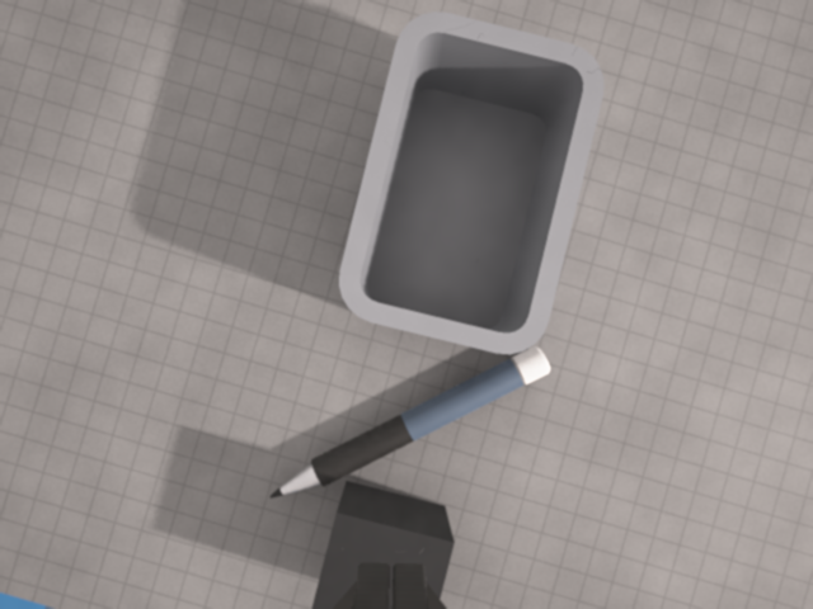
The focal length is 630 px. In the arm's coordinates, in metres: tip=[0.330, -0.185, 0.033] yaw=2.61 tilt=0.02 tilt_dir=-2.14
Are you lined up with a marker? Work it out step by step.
Marker: at (418, 421)
Where the gripper would land: (393, 463)
Gap right in the image ≈ 0.009 m
Gap up in the image ≈ 0.019 m
Image right, in the arm's axes = (cos(yaw), sin(yaw)) = (cos(2.61), sin(2.61)) = (-0.862, 0.507)
Image up, in the arm's axes = (-sin(yaw), cos(yaw)) = (-0.507, -0.862)
Move = gap right × image right + gap up × image up = 0.009 × (-0.862, 0.507) + 0.019 × (-0.507, -0.862) = (-0.017, -0.012) m
Goal = tip + move = (0.330, -0.185) + (-0.017, -0.012) = (0.313, -0.197) m
Distance to move = √((-0.017)² + (-0.012)²) = 0.021 m
Lined up (within 0.02 m)? 0.021 ≥ 0.02, so no
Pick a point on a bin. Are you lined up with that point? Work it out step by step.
Bin: at (471, 183)
Where the gripper would land: (393, 463)
Gap right in the image ≈ 0.030 m
Gap up in the image ≈ 0.116 m
Image right, in the arm's axes = (cos(yaw), sin(yaw)) = (cos(2.61), sin(2.61)) = (-0.862, 0.507)
Image up, in the arm's axes = (-sin(yaw), cos(yaw)) = (-0.507, -0.862)
Move = gap right × image right + gap up × image up = 0.030 × (-0.862, 0.507) + 0.116 × (-0.507, -0.862) = (-0.085, -0.085) m
Goal = tip + move = (0.330, -0.185) + (-0.085, -0.085) = (0.245, -0.270) m
Distance to move = √((-0.085)² + (-0.085)²) = 0.120 m
Lined up (within 0.02 m)? 0.120 ≥ 0.02, so no
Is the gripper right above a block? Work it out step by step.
Block: at (382, 539)
Where the gripper would land: (393, 463)
Gap right in the image ≈ -0.003 m
Gap up in the image ≈ -0.016 m
Image right, in the arm's axes = (cos(yaw), sin(yaw)) = (cos(2.61), sin(2.61)) = (-0.862, 0.507)
Image up, in the arm's axes = (-sin(yaw), cos(yaw)) = (-0.507, -0.862)
Move = gap right × image right + gap up × image up = -0.003 × (-0.862, 0.507) + (-0.016) × (-0.507, -0.862) = (0.011, 0.012) m
Goal = tip + move = (0.330, -0.185) + (0.011, 0.012) = (0.341, -0.173) m
Distance to move = √(0.011² + 0.012²) = 0.016 m
Lined up (within 0.02 m)? 0.016 < 0.02, so yes
